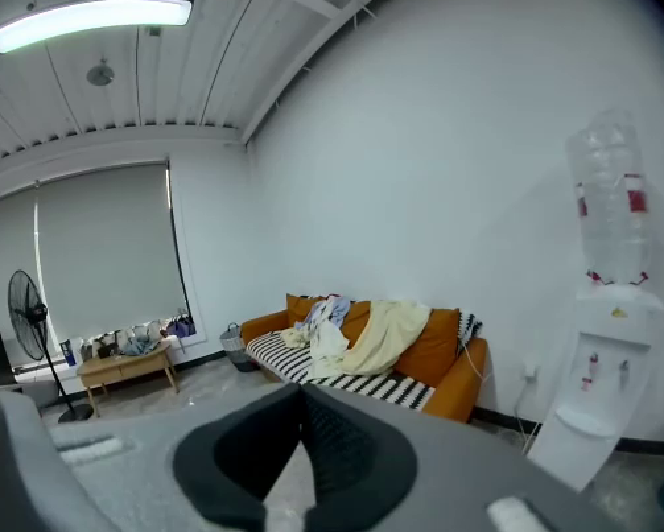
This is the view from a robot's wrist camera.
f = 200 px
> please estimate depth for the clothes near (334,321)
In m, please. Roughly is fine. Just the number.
1.3
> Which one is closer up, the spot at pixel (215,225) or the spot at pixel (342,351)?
spot at pixel (342,351)
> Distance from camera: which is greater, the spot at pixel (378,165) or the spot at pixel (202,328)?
spot at pixel (202,328)
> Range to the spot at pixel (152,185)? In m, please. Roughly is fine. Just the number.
1.7
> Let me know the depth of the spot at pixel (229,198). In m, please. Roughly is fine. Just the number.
2.2
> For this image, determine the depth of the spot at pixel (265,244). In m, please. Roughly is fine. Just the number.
2.4
